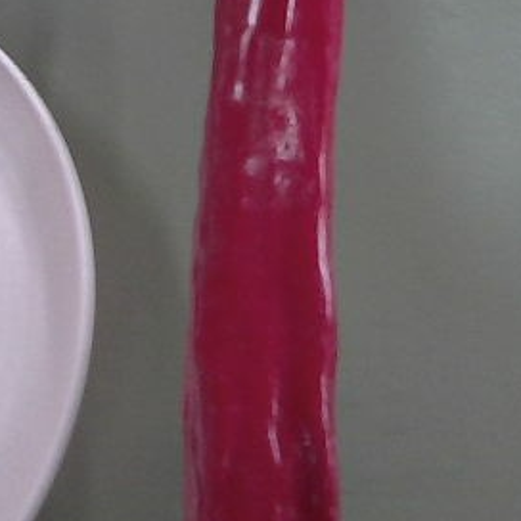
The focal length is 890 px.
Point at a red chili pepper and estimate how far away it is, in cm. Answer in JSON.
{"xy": [265, 338], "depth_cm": 15.2}
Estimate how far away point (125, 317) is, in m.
0.280
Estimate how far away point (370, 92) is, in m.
0.302
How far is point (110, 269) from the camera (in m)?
0.286
